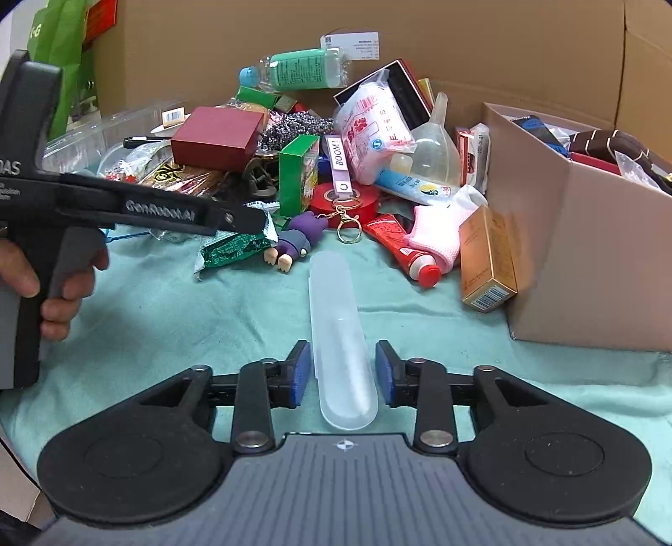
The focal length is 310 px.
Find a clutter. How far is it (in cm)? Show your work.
Pixel: (302, 234)
Edge pixels: (283, 229), (309, 252)
Apparent span = sqrt((309 - 283)**2 + (252 - 229)**2) = 35 px
True span ~ 2.9 cm
Depth = focal length * true span / apparent span = 310 * 2.9 / 35 = 25.7 cm
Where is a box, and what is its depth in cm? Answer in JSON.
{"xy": [488, 279], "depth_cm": 18.5}
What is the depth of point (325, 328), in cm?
16.2
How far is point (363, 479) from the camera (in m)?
0.046
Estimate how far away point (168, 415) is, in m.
0.056
